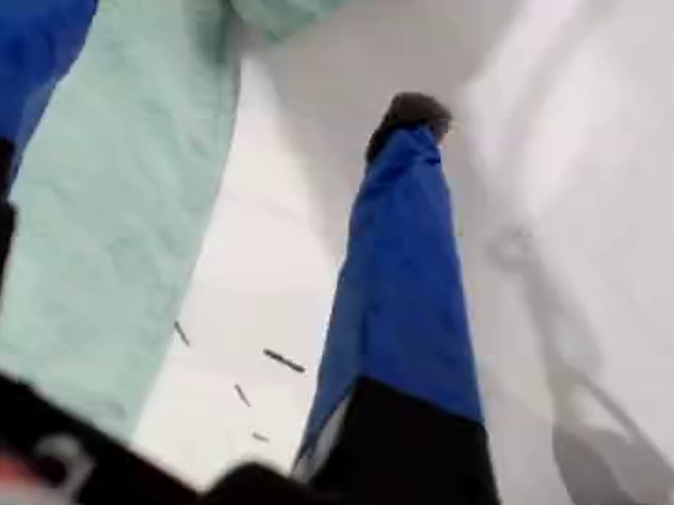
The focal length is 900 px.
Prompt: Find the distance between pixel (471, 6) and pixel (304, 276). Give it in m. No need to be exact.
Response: 0.10 m

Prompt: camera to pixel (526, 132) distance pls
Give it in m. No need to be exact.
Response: 0.25 m

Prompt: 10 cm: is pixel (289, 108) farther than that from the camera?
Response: Yes

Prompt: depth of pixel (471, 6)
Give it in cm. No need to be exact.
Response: 25 cm

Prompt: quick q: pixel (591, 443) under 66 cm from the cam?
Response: Yes

